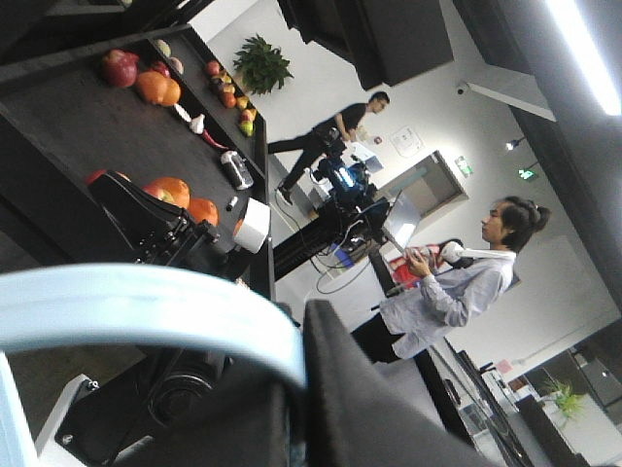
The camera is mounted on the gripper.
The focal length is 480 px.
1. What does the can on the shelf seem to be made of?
It seems to be made of metal.
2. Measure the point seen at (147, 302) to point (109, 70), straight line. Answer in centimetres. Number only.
139.8
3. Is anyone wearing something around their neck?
Yes, the person with tied-up hair has a white object around their neck.
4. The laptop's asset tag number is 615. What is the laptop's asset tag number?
The laptop's asset tag number is 615.
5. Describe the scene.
The tilted view shows an indoor room with white walls, dark shelving and a robot arm near the shelves. Fruit and vegetables, real or imitation, sit on the shelves along with a can. Two people stand in the room, and one of them is holding a laptop.
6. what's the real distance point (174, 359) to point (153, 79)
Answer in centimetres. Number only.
126.1
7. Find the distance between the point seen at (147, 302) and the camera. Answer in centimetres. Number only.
7.8
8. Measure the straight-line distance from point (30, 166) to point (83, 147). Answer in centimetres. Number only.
27.1
